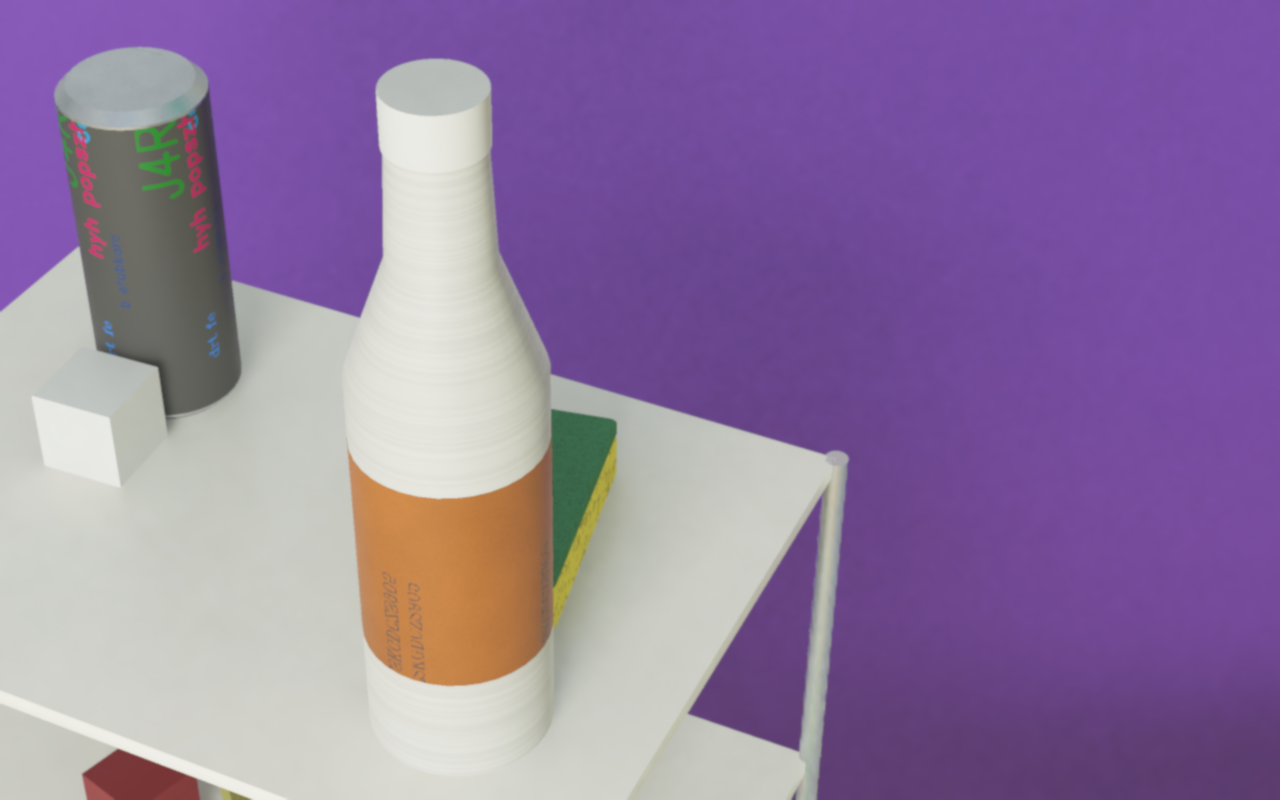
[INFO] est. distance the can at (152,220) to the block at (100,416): 7.2 cm
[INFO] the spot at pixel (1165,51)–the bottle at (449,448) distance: 80.0 cm
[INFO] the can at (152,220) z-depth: 78.2 cm
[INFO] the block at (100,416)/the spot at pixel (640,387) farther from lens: the spot at pixel (640,387)
